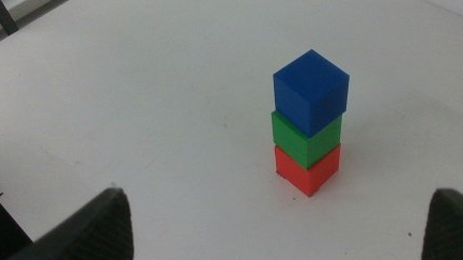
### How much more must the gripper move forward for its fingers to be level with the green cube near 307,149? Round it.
32 cm

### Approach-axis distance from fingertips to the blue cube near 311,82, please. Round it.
31 cm

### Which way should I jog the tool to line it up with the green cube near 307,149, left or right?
right

